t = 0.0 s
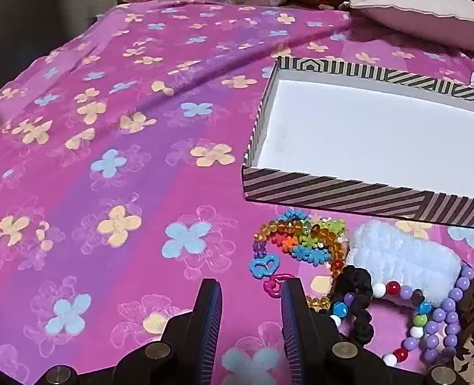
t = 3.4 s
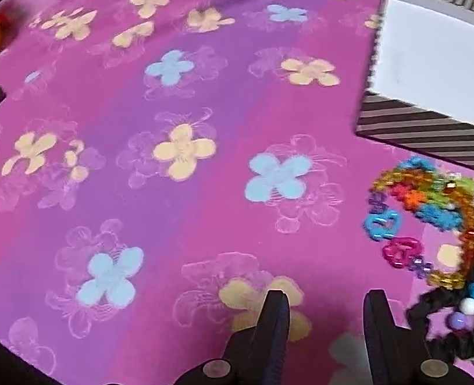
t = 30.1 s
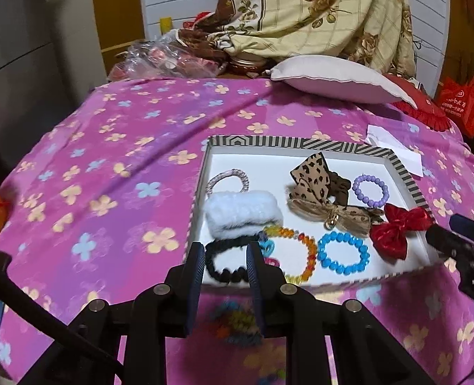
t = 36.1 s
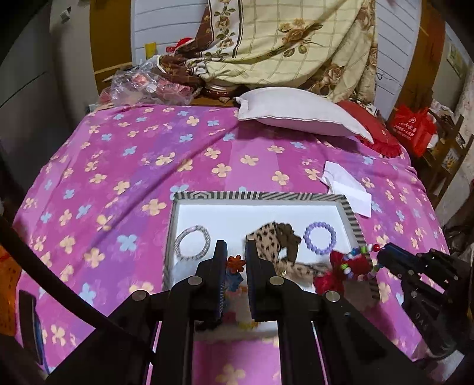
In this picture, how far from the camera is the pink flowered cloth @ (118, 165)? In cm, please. 36.8 cm
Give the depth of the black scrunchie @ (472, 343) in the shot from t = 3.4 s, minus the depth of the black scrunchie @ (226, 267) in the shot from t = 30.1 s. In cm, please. -8.9 cm
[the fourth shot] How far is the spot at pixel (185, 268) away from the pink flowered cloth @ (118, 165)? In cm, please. 31.8 cm
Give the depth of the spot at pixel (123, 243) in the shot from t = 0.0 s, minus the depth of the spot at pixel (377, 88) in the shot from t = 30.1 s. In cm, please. -16.0 cm
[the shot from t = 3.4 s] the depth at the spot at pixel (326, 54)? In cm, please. 27.0 cm
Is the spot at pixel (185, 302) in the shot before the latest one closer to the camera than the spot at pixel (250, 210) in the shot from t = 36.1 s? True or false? true
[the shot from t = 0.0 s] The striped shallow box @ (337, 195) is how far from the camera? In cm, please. 24.7 cm
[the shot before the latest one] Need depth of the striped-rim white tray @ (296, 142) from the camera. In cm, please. 32.6 cm
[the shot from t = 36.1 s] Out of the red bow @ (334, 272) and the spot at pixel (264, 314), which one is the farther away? the red bow @ (334, 272)
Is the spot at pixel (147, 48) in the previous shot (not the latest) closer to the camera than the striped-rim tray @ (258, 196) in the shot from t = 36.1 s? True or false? false
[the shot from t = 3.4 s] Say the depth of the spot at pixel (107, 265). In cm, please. 18.6 cm
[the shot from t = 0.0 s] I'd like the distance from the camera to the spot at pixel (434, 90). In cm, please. 36.9 cm
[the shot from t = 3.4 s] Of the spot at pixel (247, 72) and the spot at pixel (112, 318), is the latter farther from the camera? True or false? false
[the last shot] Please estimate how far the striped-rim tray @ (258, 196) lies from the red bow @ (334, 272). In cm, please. 18.7 cm
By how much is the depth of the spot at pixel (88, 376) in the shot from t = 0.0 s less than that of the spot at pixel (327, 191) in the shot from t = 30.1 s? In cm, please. 19.6 cm
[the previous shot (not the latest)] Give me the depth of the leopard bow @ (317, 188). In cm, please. 24.5 cm
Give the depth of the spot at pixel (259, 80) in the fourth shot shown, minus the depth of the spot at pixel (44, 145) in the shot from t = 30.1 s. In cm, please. 23.0 cm
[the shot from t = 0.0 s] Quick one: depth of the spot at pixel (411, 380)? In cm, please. 6.5 cm
